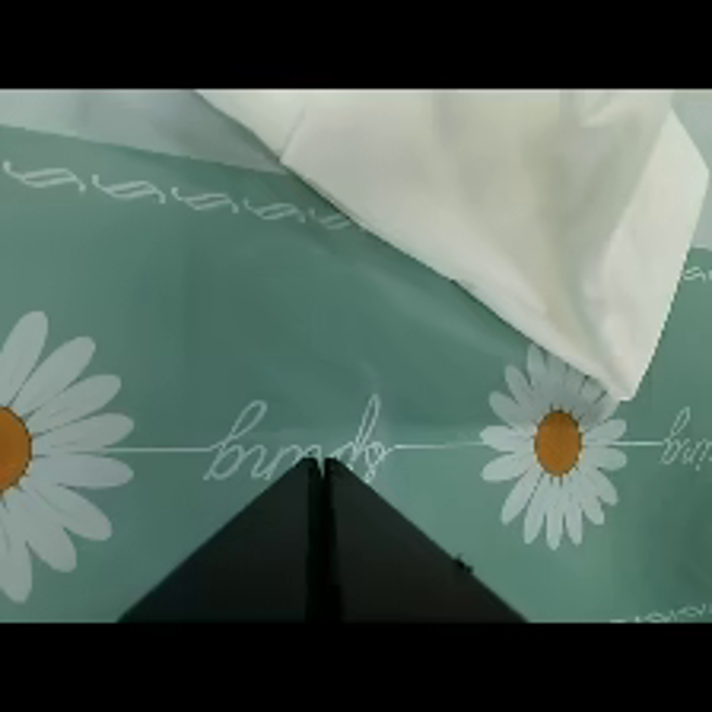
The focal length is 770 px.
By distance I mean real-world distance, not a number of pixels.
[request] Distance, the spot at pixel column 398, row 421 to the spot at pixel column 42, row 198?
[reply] 7.9 inches
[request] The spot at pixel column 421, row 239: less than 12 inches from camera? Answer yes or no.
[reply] No
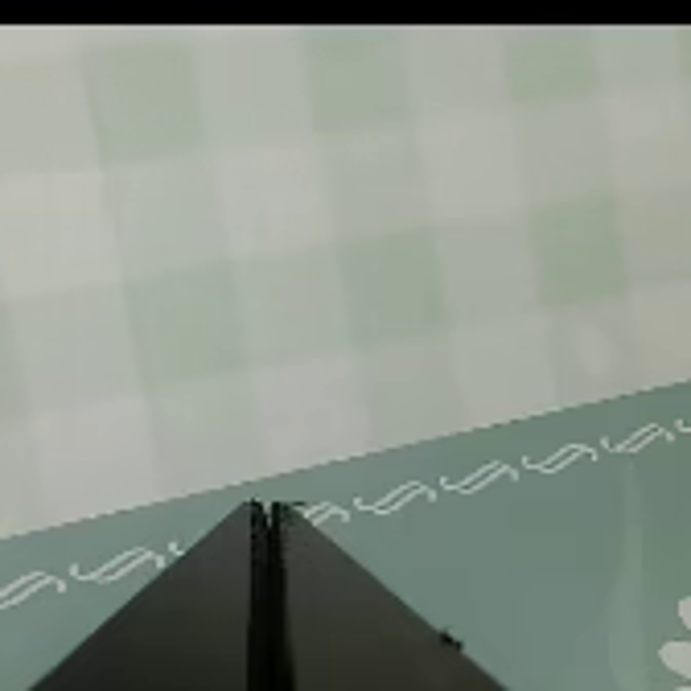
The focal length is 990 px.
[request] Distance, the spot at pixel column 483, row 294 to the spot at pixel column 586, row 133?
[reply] 3.0 inches
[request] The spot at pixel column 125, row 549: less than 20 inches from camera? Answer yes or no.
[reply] Yes
